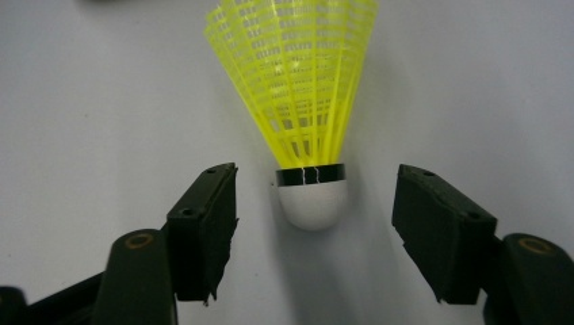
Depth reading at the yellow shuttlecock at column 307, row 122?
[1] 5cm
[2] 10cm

2

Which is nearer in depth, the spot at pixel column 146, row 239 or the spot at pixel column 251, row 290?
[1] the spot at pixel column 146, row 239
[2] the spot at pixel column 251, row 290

1

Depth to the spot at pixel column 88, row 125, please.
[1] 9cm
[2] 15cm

2

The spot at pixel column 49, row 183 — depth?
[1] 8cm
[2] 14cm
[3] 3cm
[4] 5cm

2

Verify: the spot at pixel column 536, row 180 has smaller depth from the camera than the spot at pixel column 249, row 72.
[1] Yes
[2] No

2

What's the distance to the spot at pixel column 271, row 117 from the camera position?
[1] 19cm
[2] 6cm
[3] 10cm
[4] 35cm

3

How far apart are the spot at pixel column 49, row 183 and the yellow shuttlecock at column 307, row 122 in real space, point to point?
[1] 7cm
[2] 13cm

2

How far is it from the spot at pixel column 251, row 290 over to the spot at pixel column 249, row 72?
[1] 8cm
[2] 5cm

1

